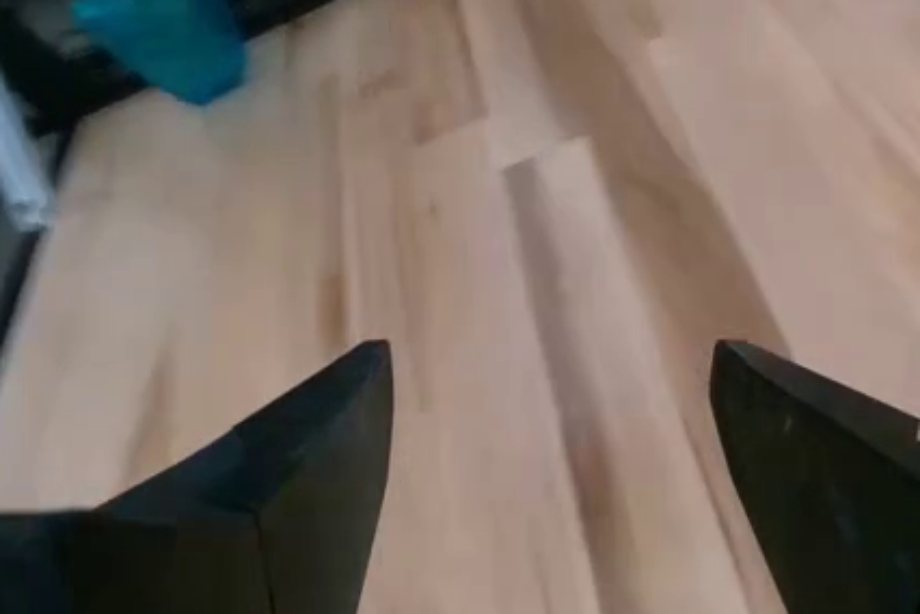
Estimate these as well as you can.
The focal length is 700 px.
[request] How would the gripper need to translate, in its own coordinates, for its tips to touch the teal vase at (152,9)? I need it in mm.
[reply] Shift 226 mm to the left, 44 mm up and 355 mm forward.
